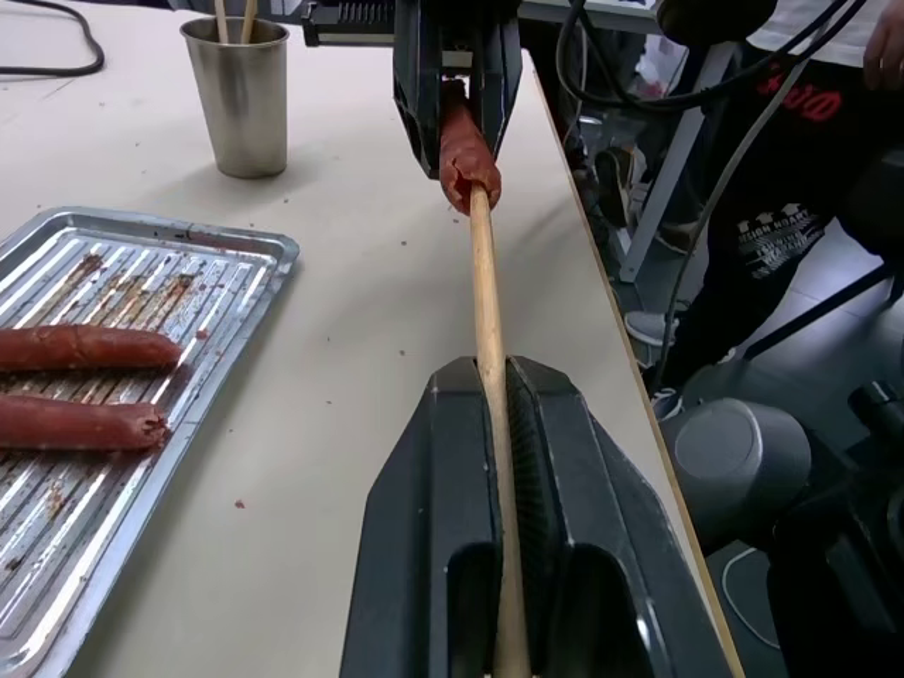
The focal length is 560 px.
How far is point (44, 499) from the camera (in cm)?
18.8
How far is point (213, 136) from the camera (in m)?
0.37
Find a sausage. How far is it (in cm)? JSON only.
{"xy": [466, 158], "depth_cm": 14.3}
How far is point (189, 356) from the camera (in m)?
0.24
